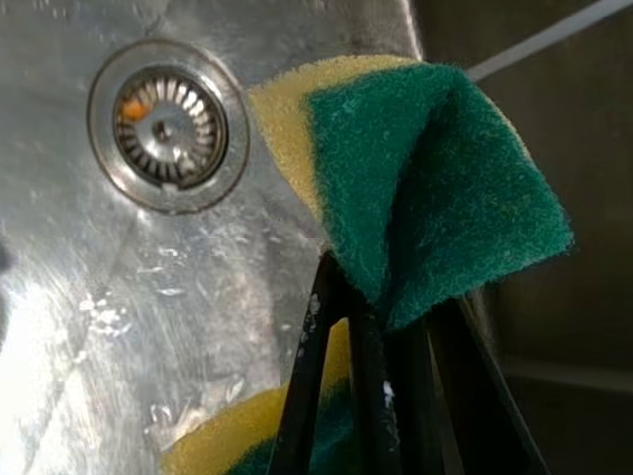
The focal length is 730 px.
whether the spot at pixel (x=126, y=321) is farther from the viewer than the spot at pixel (x=347, y=40)
(yes/no)
Answer: no
So how far away from us is the spot at pixel (x=243, y=351) in this picture in cm?
Answer: I'd estimate 52.0 cm.
Estimate the distance between the camera and the spot at pixel (x=245, y=239). [cm]
Answer: Approximately 53.2 cm.
Say the depth of the spot at pixel (x=632, y=181). [cm]
Answer: The depth is 51.5 cm.
How far into the scene is the spot at pixel (x=180, y=291), counting from the camera in cm?
Answer: It's about 49.9 cm away.
How far into the scene is the spot at pixel (x=597, y=380), counting from the camera in cm?
Answer: That's 56.8 cm.
Roughly how far is the spot at pixel (x=245, y=239) from the spot at pixel (x=597, y=380) in the actual scene in cm?
Answer: Roughly 30.0 cm.
